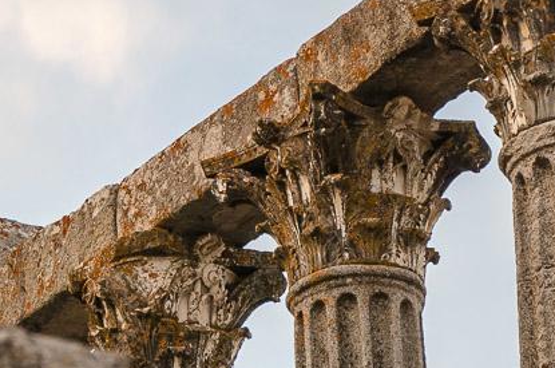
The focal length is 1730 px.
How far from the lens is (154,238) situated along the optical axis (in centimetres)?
1630

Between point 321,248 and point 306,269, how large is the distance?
0.24m

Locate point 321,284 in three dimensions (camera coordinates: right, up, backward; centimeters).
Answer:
(35, -80, -1381)

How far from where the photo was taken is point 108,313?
16.7 metres

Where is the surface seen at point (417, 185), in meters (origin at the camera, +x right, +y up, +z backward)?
(1.12, -0.01, -13.90)

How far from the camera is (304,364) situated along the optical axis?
13.9 m

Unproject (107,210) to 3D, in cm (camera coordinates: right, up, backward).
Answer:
(-170, -27, -1728)

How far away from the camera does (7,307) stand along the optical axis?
1885cm

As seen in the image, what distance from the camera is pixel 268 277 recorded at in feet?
55.9

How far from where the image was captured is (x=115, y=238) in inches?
667

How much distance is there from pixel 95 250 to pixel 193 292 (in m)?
1.31

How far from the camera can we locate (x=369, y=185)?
45.4 ft

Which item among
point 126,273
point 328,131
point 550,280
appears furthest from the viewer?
point 126,273

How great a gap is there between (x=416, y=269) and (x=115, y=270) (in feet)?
12.2

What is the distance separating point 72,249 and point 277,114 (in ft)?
14.6

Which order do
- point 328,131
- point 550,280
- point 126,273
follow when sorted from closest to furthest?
point 550,280 → point 328,131 → point 126,273

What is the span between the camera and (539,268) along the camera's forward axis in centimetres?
1042

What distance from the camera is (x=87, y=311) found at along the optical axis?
17.7 m

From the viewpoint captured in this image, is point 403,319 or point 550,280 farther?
point 403,319

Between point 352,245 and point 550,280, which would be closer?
point 550,280

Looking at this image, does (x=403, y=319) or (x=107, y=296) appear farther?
(x=107, y=296)

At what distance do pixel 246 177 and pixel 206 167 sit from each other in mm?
600

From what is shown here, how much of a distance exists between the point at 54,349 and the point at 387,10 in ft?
31.1
